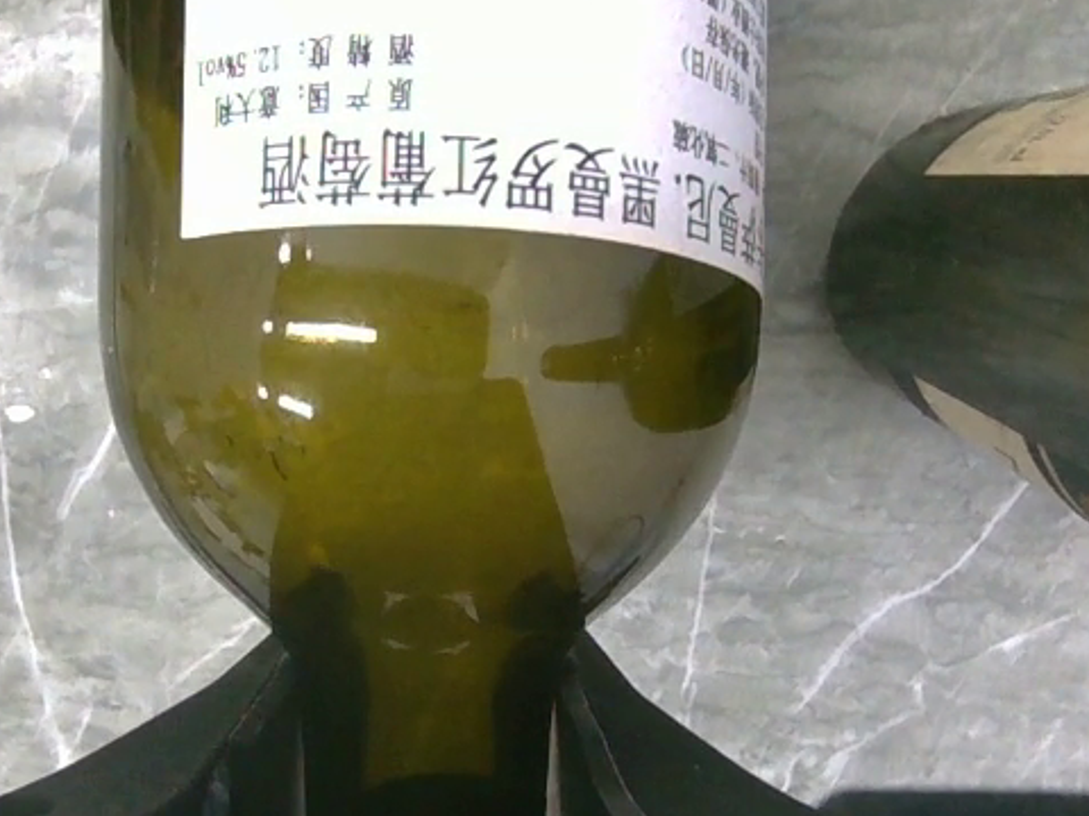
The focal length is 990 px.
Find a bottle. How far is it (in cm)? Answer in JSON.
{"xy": [404, 225], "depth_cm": 8.2}
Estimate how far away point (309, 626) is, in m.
0.107
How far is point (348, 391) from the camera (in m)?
0.089
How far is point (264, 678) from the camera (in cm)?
11.1
